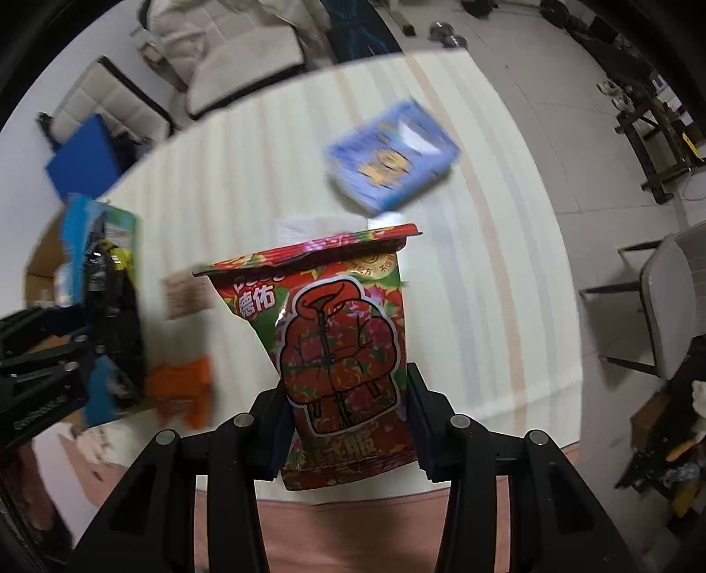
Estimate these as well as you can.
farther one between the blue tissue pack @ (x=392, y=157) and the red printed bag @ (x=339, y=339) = the blue tissue pack
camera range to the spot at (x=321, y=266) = 0.092m
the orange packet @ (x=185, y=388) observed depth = 0.272m
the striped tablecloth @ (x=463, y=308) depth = 0.248m
